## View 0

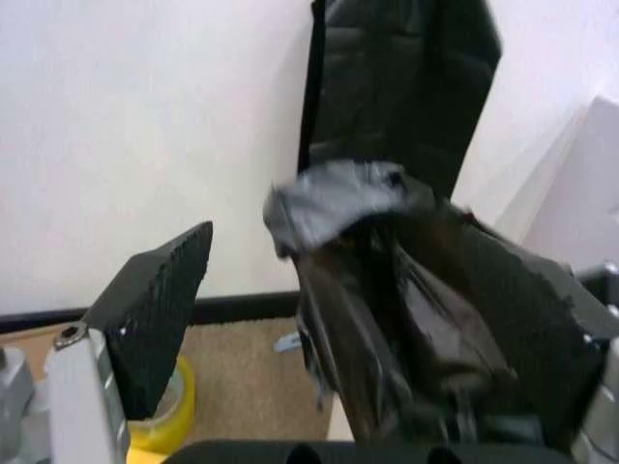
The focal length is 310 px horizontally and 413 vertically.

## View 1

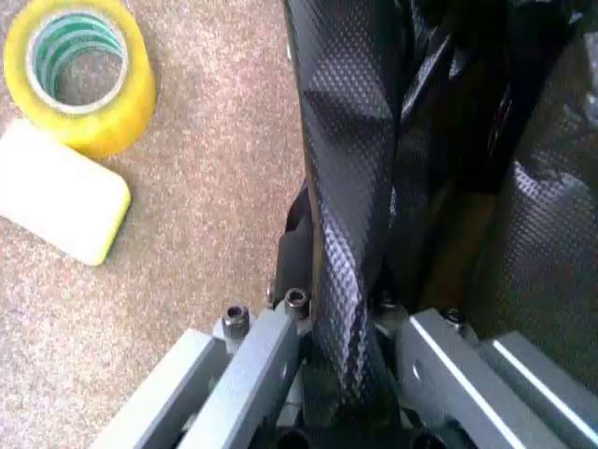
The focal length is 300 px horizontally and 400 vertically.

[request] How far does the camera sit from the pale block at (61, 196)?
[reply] Around 29.2 cm.
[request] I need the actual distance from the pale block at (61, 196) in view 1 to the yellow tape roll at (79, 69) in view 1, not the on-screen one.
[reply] Around 11.1 cm.
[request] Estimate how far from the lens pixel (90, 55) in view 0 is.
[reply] Around 37.9 cm.
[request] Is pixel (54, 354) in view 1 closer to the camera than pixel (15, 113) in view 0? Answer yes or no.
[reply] Yes.
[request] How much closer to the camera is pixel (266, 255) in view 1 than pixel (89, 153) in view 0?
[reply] 8.0 cm.
